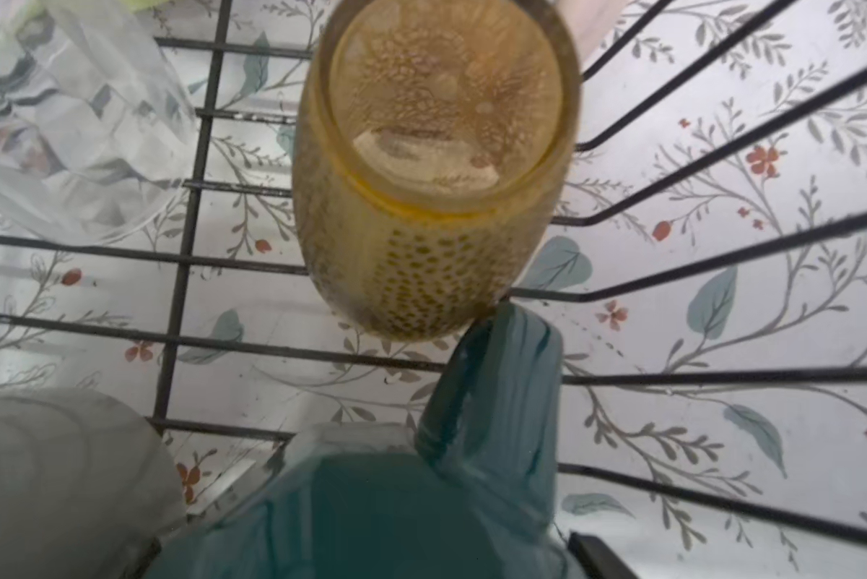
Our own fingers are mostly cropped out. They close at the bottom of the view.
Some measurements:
As shown by the wrist cam, the gripper reaches the amber tumbler at (421, 229) in aim by moving up.
For the fingers to line up with the amber tumbler at (421, 229), the hand should shift 0.9 cm right.
